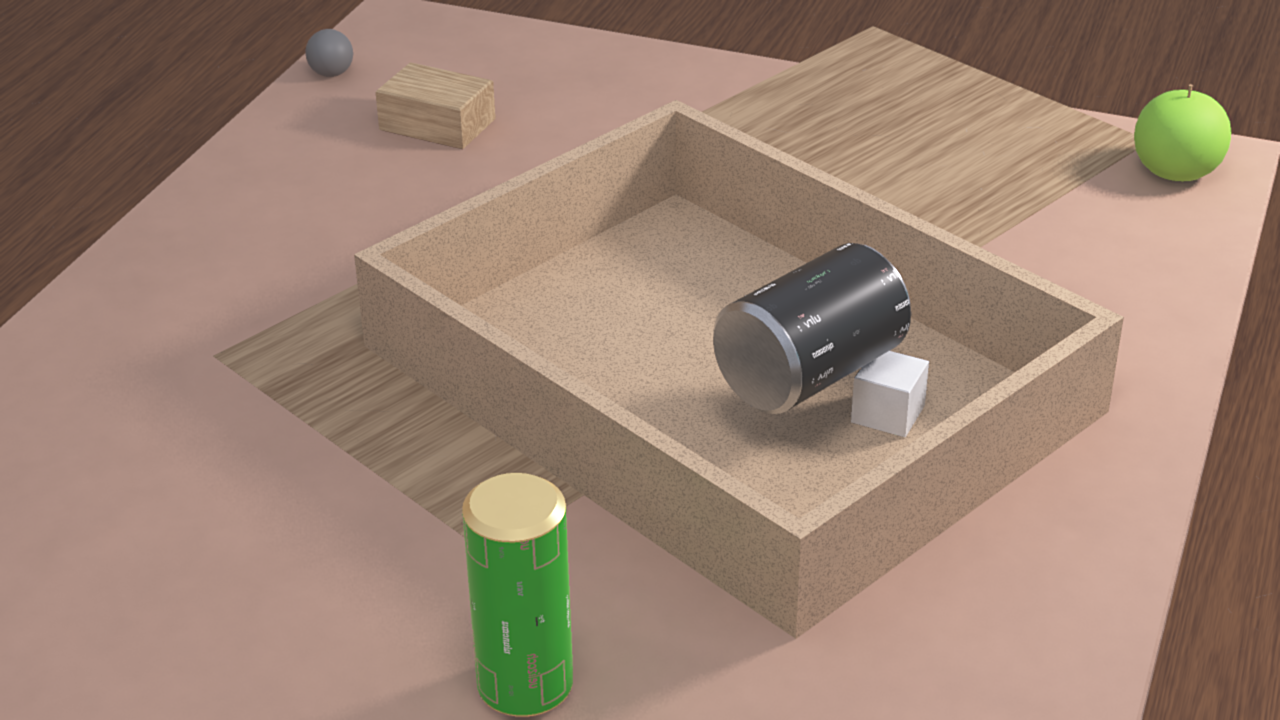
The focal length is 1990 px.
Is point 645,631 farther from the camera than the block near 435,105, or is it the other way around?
block near 435,105
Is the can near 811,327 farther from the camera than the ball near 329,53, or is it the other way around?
ball
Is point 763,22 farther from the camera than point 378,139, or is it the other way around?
point 763,22
